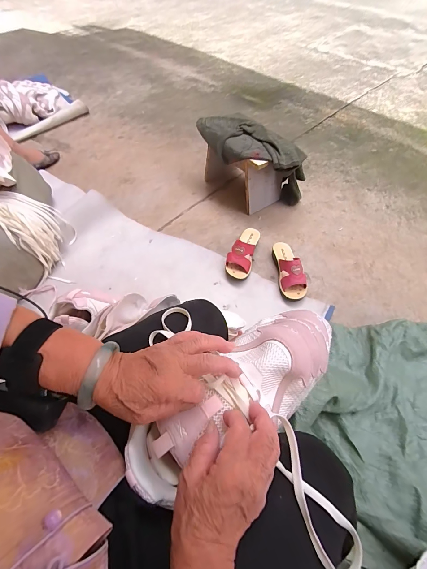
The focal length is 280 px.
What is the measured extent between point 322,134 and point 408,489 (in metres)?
1.505

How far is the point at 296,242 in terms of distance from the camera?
1010 mm

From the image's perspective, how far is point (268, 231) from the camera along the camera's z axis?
1050 mm

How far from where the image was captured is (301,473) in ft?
0.918

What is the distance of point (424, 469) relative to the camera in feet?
2.022

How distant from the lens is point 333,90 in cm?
172.0

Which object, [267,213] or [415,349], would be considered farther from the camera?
[267,213]

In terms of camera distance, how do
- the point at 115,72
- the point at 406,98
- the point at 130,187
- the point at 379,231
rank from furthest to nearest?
the point at 115,72 → the point at 406,98 → the point at 130,187 → the point at 379,231

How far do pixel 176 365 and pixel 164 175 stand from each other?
1153mm

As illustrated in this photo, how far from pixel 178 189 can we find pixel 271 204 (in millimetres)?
397

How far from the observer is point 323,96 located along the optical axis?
5.457 feet

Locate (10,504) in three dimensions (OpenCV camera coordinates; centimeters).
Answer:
(-12.3, 13.4, 16.8)

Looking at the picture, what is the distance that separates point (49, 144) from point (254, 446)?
5.529 feet

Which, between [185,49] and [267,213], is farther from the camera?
[185,49]

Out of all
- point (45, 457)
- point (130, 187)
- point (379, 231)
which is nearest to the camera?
point (45, 457)

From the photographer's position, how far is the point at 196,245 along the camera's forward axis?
1.007 metres

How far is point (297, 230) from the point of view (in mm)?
1041

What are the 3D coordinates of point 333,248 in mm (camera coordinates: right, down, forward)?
(433, -129, 1000)

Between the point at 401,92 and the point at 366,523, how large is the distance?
7.186 ft

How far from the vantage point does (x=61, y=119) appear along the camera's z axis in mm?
1510

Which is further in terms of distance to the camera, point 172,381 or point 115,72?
point 115,72

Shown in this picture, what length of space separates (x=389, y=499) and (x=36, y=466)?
2.332 feet

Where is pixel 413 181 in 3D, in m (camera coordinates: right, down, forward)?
(0.881, -0.454, 1.221)
